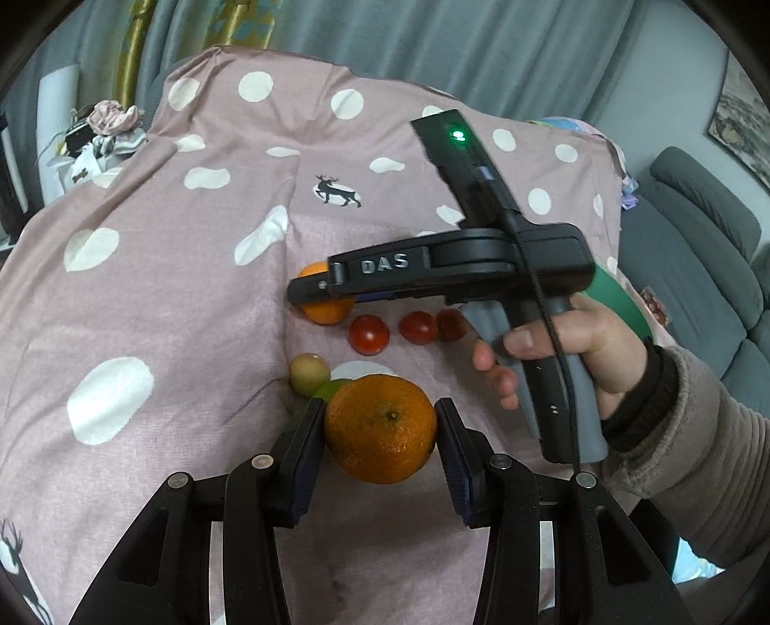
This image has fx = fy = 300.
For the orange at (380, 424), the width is 0.040 m.
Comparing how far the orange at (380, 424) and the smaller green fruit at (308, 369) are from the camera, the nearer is the orange.
